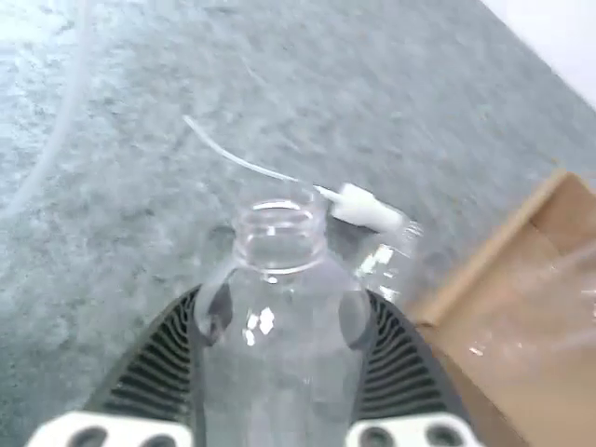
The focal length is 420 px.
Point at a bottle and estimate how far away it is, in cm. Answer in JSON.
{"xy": [386, 258], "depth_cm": 25.8}
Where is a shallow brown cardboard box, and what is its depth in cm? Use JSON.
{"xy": [547, 412], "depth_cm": 23.6}
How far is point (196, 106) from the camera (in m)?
0.28
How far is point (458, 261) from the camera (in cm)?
26.7
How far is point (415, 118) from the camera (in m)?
0.32
